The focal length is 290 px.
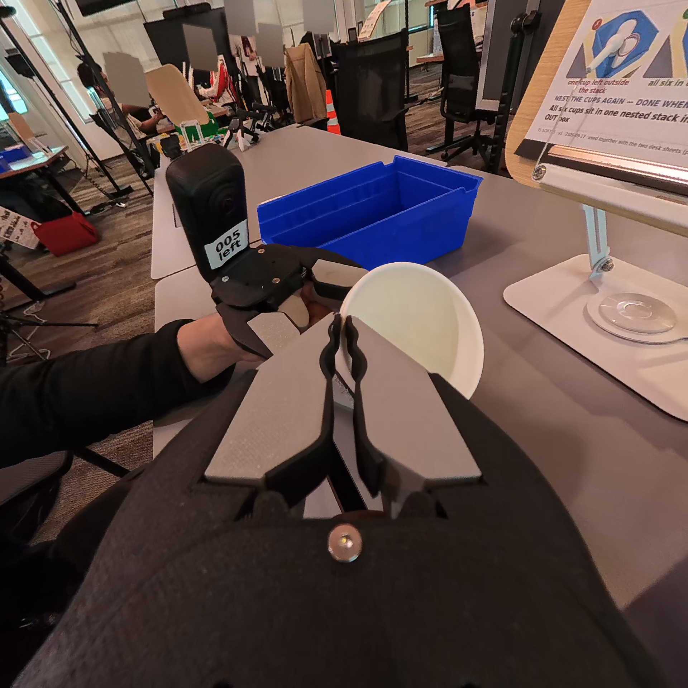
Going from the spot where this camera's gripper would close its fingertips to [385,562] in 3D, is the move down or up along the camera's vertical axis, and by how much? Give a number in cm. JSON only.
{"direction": "down", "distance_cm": 5.0}

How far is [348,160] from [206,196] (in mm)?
894

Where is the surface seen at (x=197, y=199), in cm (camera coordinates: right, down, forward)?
(-8.7, -8.6, 17.2)

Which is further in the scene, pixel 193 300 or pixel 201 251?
pixel 193 300

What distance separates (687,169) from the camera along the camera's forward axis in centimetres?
19.4

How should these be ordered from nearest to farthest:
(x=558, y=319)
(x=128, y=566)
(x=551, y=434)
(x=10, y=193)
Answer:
1. (x=128, y=566)
2. (x=551, y=434)
3. (x=558, y=319)
4. (x=10, y=193)

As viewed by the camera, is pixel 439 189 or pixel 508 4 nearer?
pixel 439 189

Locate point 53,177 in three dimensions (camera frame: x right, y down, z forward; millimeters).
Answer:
(-3354, -1924, 3329)

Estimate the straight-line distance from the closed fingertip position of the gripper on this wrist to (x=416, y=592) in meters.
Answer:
0.12

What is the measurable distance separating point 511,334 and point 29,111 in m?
7.18

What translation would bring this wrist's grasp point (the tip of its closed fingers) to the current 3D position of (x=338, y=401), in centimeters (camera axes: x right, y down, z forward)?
(-0.3, 5.2, 3.2)

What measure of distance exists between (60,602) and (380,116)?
91.26 inches

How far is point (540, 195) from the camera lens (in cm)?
54.2

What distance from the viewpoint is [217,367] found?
1.052ft

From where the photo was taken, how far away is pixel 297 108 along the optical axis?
3.78 metres

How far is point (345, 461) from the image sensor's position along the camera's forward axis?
0.27 metres

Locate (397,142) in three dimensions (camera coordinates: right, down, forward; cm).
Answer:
(33.1, -123.7, 177.1)

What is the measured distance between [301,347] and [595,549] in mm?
249

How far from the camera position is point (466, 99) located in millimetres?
2292

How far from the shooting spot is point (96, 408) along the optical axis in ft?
1.03

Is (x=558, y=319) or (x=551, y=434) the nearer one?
(x=551, y=434)

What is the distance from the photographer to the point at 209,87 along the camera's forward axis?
3854 mm

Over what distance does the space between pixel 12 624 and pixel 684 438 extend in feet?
2.06

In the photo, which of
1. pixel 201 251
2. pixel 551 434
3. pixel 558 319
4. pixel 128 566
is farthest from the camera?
pixel 558 319

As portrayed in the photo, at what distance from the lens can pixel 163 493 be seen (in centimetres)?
6.1

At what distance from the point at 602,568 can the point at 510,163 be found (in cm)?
36.0

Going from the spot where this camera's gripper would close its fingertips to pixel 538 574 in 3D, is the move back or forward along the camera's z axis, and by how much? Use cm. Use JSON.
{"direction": "back", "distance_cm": 10.6}
